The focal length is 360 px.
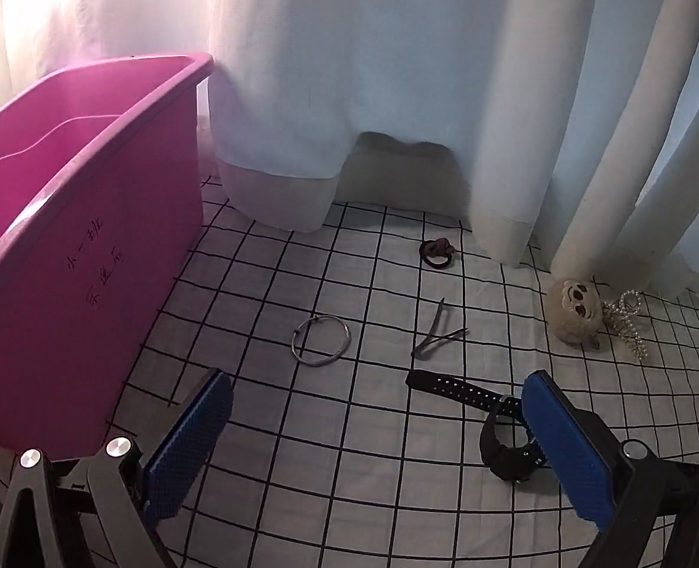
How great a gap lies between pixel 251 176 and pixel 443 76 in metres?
0.223

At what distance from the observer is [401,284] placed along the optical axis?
0.358 meters

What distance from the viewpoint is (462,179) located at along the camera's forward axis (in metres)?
0.385

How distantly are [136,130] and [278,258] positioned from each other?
20.4cm

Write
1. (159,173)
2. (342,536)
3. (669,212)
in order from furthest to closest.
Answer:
(669,212) > (159,173) > (342,536)

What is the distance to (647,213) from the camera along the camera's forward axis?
0.300m

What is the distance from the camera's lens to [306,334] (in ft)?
1.032

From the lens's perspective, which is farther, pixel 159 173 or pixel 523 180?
pixel 523 180

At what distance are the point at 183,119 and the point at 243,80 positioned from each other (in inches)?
2.40

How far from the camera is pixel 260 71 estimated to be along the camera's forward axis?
0.255 m

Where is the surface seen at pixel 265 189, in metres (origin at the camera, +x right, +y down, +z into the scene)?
(-0.089, -0.097, 0.363)

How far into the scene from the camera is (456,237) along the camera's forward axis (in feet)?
1.349

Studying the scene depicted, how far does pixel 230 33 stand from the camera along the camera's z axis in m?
0.235

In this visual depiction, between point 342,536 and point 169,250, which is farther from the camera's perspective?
point 169,250

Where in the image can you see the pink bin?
[54,254]

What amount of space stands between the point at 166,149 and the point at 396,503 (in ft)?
1.052

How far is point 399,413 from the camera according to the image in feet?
0.905

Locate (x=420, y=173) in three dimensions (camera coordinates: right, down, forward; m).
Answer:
(0.082, -0.129, 0.401)

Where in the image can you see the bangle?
[320,340]
